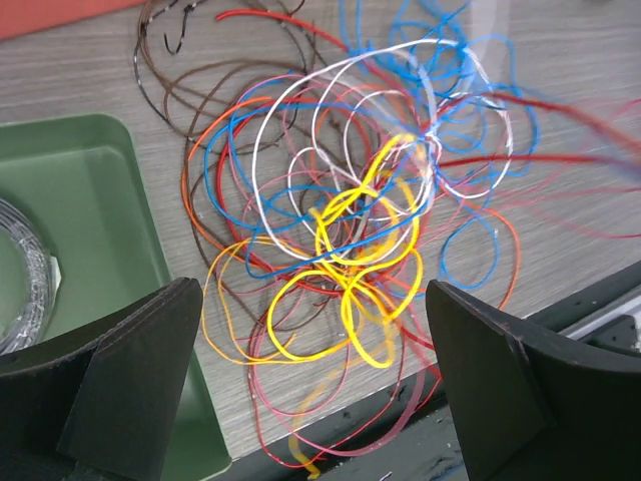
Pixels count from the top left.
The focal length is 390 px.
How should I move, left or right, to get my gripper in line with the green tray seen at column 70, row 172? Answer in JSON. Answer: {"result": "left"}
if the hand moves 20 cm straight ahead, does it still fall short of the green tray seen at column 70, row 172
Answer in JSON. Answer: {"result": false}
